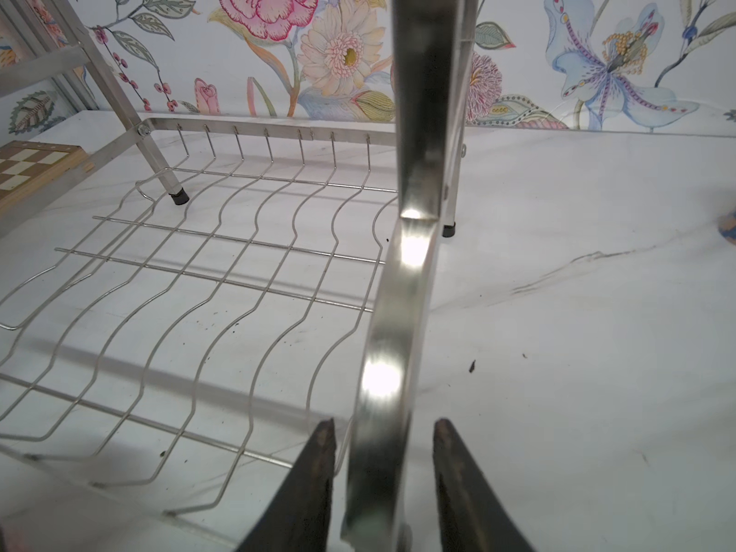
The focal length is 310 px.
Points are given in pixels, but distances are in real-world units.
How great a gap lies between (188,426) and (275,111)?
48.0cm

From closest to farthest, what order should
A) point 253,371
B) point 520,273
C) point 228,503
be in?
point 228,503, point 253,371, point 520,273

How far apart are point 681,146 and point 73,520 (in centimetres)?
62.7

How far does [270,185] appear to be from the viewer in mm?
364

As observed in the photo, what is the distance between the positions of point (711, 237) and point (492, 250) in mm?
195

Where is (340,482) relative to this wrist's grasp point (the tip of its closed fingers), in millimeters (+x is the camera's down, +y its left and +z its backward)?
(56, 19, -74)

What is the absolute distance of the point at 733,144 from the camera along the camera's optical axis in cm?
34.0

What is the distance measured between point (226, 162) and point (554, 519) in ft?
1.52

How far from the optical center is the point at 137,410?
0.22 meters

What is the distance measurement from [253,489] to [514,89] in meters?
0.51

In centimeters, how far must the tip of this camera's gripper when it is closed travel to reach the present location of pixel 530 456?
13.1

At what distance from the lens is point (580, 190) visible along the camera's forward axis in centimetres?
31.5

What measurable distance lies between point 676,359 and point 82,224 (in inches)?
21.99

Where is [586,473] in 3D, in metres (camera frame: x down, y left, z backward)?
(0.103, -0.123, -0.170)

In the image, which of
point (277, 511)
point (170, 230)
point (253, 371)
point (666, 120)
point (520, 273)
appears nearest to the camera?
point (277, 511)

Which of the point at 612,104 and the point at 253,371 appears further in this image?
the point at 612,104

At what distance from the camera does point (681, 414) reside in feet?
0.60

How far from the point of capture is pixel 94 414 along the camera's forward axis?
0.722ft

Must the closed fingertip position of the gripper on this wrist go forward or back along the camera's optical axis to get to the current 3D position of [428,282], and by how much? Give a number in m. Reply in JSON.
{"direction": "back", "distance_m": 0.023}

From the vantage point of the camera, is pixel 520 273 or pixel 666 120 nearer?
pixel 520 273

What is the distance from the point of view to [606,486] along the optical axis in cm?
16.6

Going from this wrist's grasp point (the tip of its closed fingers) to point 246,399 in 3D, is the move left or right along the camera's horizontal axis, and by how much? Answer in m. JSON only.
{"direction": "left", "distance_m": 0.087}

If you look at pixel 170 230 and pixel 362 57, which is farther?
pixel 362 57

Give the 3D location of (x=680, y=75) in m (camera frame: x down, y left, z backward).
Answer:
(-0.237, -0.397, -0.363)

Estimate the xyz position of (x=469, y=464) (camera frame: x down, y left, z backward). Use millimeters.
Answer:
(41, -24, -73)

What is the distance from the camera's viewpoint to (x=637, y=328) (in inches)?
8.57

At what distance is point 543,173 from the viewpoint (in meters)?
0.34
